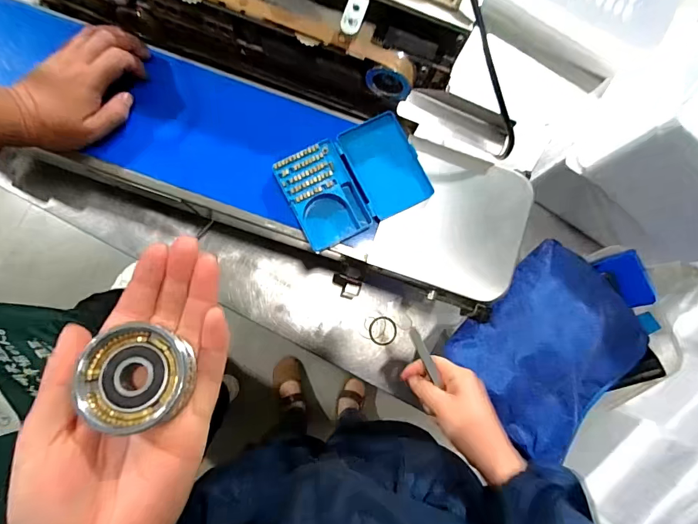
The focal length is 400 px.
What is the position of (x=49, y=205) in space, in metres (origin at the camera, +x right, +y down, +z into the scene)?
(-0.406, -0.077, 0.542)

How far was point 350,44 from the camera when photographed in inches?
14.91

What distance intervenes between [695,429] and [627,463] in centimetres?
16.1

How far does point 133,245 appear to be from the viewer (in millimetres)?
571

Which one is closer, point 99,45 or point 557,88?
point 99,45

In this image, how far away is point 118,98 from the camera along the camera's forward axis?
41.1 cm

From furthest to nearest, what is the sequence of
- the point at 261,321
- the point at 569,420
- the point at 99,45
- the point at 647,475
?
the point at 647,475 > the point at 261,321 > the point at 569,420 > the point at 99,45

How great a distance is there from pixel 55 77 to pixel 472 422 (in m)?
0.514

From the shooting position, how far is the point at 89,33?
399 mm

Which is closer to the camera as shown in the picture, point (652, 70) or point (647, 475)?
point (652, 70)

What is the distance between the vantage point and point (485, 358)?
0.459 metres

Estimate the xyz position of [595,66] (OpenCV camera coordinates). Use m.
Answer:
(0.385, -0.305, 0.625)

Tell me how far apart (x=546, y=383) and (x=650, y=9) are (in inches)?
25.88

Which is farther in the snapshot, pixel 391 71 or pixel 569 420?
pixel 569 420

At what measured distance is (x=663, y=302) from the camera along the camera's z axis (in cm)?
118.1

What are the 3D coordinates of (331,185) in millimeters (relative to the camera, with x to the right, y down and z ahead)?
(-18, -79, 416)

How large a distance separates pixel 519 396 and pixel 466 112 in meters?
0.320

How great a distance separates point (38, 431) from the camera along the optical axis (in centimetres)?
17.7

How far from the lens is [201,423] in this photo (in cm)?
19.7

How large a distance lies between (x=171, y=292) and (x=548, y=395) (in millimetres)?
423

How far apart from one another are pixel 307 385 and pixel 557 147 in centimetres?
94.6

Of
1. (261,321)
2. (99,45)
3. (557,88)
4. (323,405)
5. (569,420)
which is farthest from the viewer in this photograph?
(323,405)

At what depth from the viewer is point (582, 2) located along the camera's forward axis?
0.658 m
